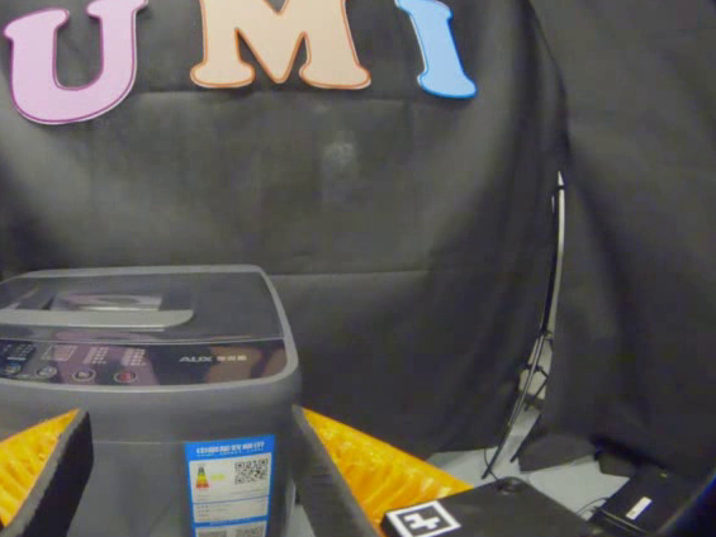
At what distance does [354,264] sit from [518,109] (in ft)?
1.935

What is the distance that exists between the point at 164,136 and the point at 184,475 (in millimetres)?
588

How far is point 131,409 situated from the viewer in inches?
8.70

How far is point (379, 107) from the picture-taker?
0.726 m

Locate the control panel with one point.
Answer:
[88,362]

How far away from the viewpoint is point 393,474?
0.106 meters

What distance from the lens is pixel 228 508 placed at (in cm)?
26.4

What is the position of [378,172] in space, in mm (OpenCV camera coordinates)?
(44, -195, 742)

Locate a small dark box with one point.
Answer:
(640, 500)

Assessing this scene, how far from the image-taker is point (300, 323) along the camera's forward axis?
2.403ft

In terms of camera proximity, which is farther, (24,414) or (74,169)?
(74,169)

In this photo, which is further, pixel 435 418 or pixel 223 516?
pixel 435 418

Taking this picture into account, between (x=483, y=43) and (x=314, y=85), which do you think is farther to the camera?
(x=483, y=43)

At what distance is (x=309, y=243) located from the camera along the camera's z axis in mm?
713

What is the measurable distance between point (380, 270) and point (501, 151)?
413 mm

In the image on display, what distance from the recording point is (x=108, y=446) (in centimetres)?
21.7

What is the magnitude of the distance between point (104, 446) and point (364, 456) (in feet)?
0.678

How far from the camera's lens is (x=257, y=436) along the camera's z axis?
26.3 cm

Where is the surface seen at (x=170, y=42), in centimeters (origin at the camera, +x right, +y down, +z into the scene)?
(-28.1, -45.0, 55.8)
